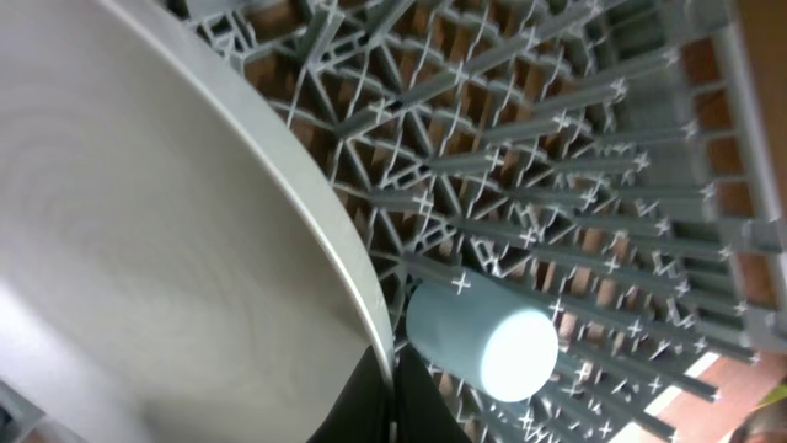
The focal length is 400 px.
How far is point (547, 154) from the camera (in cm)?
35.0
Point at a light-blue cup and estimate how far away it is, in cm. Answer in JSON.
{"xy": [483, 345], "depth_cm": 22.6}
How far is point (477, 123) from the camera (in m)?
0.32
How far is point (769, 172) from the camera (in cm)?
31.0
